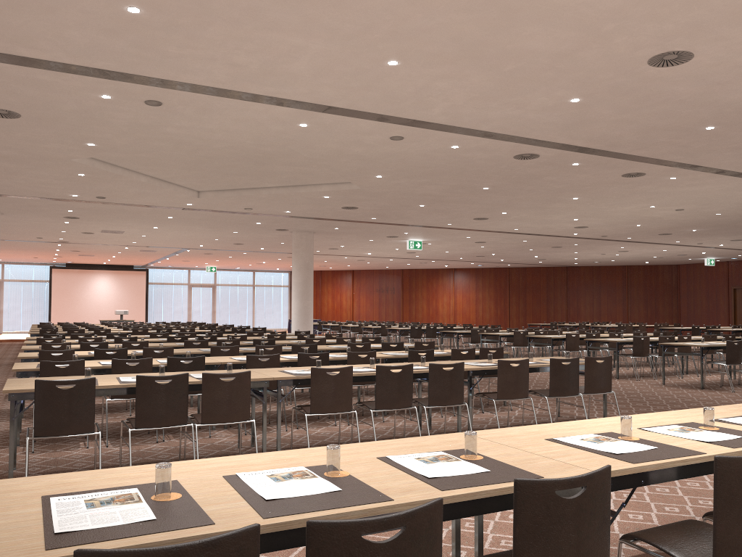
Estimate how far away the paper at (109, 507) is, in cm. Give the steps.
Edge pixels: (51, 518), (149, 506)
Physical size ≈ 32.1 cm
Apparent size = √((149 − 51)² + (518 − 506)²) = 99 px
Focal length ≈ 640 px
Depth = focal length × physical size ÷ apparent size = 640 × 32.1 ÷ 99 = 207.5 cm
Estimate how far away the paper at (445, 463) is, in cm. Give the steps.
Edge pixels: (388, 455), (489, 470)
Physical size ≈ 43.2 cm
Apparent size = √((489 − 388)² + (470 − 455)²) = 102 px
Depth = focal length × physical size ÷ apparent size = 640 × 43.2 ÷ 102 = 271.1 cm
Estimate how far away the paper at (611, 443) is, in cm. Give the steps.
Edge pixels: (554, 438), (656, 447)
Physical size ≈ 50.0 cm
Apparent size = √((656 − 554)² + (447 − 438)²) = 102 px
Depth = focal length × physical size ÷ apparent size = 640 × 50.0 ÷ 102 = 313.7 cm
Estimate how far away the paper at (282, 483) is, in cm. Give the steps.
Edge pixels: (237, 474), (340, 489)
Physical size ≈ 39.4 cm
Apparent size = √((340 − 237)² + (489 − 474)²) = 104 px
Depth = focal length × physical size ÷ apparent size = 640 × 39.4 ÷ 104 = 242.5 cm
